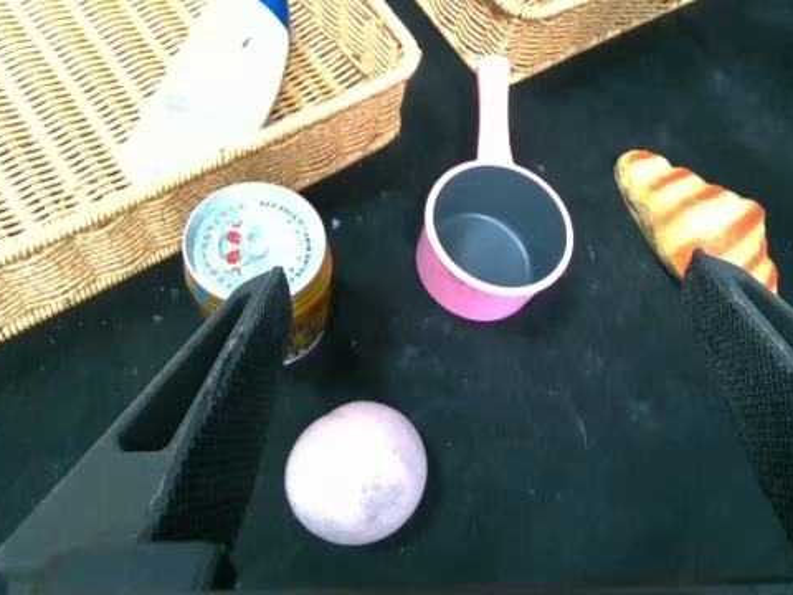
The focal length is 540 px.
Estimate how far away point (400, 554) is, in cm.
27.8
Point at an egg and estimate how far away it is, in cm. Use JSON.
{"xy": [357, 465], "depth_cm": 24.4}
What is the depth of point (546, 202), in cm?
32.6
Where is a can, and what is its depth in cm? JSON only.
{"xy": [253, 232], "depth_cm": 23.7}
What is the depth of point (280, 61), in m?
0.34
